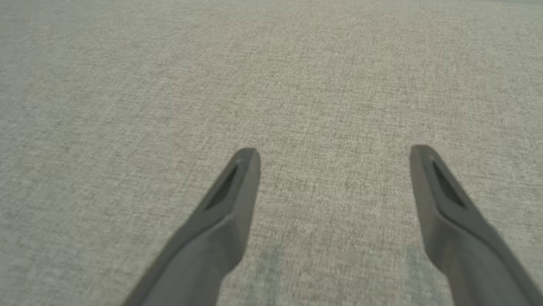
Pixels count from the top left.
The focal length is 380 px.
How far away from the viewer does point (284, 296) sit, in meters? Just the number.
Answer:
0.119
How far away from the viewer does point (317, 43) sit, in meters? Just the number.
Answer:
0.230
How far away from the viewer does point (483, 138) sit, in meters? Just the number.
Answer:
0.154
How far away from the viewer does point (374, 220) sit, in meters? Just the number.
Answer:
0.133
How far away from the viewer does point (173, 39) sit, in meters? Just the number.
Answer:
0.250
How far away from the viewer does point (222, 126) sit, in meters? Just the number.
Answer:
0.179
